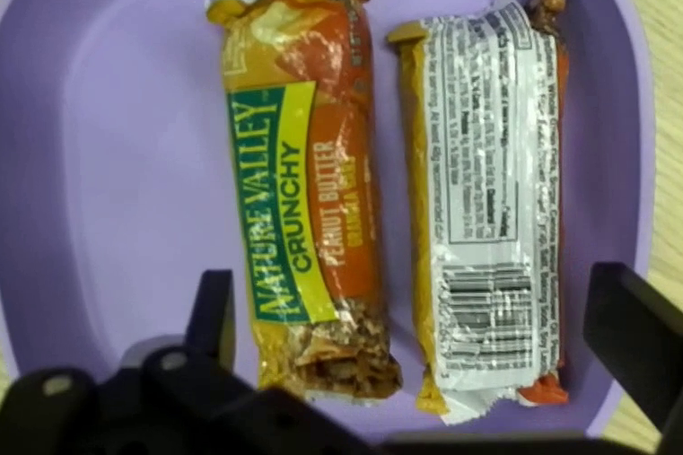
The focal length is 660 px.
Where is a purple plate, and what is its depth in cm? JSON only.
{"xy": [96, 100], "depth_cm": 20.7}
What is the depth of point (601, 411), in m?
0.186
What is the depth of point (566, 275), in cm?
20.2
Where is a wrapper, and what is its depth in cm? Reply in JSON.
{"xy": [295, 44], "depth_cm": 17.0}
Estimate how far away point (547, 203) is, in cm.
17.3
